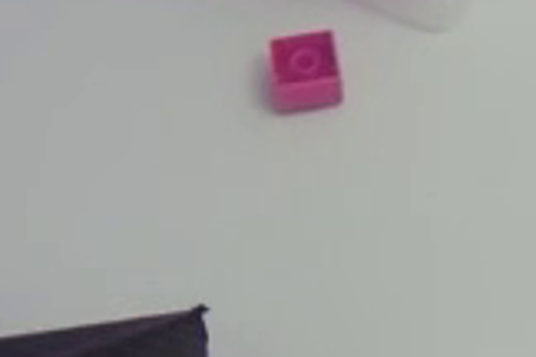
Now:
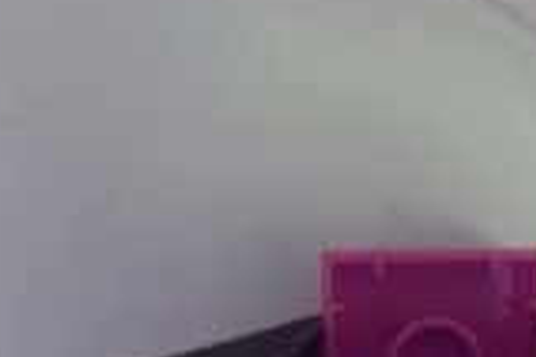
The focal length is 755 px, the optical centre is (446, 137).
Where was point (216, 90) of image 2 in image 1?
[232, 22]
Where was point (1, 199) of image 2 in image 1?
[152, 60]
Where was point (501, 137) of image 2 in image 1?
[325, 23]
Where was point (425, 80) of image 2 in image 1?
[300, 12]
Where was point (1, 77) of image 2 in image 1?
[150, 27]
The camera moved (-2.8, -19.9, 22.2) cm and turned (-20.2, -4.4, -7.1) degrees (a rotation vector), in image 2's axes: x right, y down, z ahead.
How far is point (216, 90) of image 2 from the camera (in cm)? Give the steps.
In image 1: (232, 22)
Lens distortion: too large to triangulate
Estimated depth ≈ 13.2 cm
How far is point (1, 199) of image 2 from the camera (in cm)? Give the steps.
In image 1: (152, 60)
Lens distortion: too large to triangulate
Estimated depth ≈ 12.6 cm
